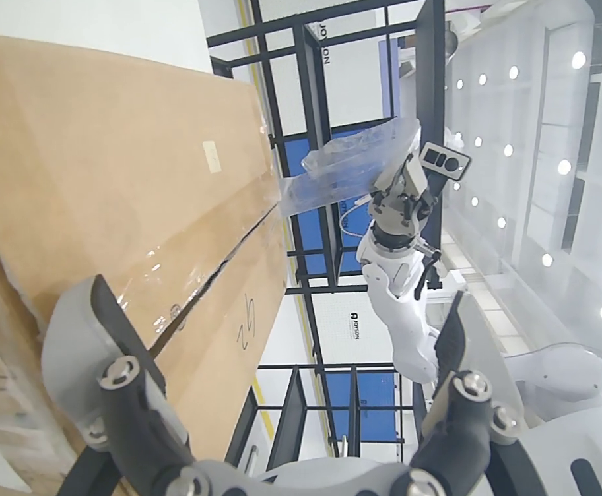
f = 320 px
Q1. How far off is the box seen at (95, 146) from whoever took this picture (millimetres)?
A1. 120

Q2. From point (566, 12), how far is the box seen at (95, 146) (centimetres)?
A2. 597.9

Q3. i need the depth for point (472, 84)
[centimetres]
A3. 523.8

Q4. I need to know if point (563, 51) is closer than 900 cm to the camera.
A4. yes

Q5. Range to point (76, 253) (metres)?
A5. 0.106

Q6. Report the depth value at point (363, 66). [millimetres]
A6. 2749

